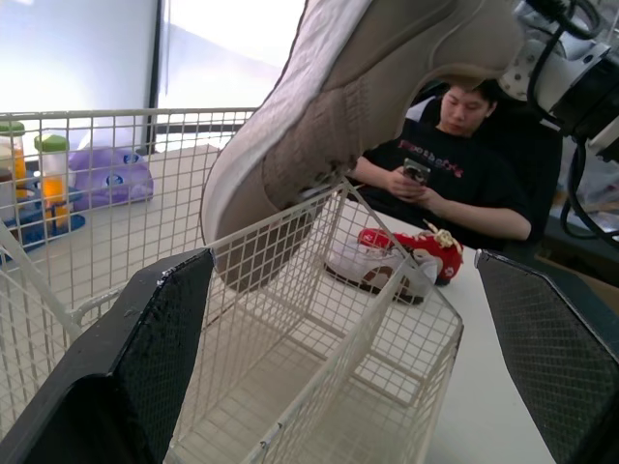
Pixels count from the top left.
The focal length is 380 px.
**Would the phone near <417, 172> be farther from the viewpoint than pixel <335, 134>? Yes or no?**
Yes

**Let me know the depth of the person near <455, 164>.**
119.5 centimeters

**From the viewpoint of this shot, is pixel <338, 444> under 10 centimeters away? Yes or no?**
No

